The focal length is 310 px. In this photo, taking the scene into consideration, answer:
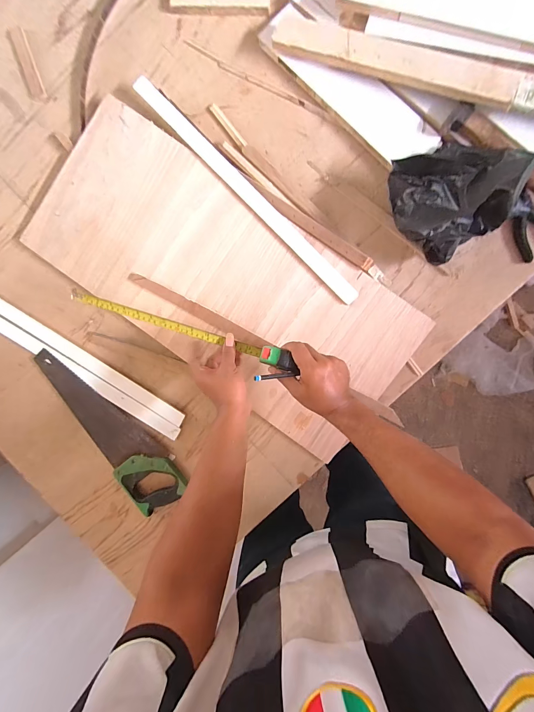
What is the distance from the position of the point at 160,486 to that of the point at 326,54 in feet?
3.006

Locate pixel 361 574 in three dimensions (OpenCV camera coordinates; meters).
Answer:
(0.099, 0.228, 0.322)

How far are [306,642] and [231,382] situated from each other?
1.054ft

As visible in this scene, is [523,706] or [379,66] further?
[379,66]

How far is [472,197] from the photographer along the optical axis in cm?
48.3

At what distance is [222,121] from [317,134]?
195 mm

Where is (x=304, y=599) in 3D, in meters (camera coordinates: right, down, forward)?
(0.036, 0.235, 0.298)

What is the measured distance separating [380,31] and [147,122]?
1.524ft

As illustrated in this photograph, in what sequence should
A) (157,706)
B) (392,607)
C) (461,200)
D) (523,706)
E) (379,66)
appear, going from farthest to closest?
(379,66) → (461,200) → (392,607) → (157,706) → (523,706)

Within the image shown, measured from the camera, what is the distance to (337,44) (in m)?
0.570

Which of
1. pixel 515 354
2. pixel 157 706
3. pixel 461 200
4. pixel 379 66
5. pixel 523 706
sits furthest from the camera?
pixel 515 354

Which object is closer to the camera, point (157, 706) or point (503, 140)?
point (157, 706)

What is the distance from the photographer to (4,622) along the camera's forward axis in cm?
89.2

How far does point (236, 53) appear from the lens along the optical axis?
2.058 feet

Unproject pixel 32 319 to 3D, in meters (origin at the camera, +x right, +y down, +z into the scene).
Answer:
(-0.526, -0.081, 0.694)

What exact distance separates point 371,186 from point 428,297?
0.253 metres

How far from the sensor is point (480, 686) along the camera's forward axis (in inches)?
7.46

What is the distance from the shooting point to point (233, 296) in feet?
2.067

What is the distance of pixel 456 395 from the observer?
53.13 inches

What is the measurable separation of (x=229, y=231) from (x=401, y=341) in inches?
15.99

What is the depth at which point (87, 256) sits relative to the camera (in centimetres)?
64.6

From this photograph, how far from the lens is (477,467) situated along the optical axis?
1373 millimetres

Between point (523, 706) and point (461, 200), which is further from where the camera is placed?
point (461, 200)
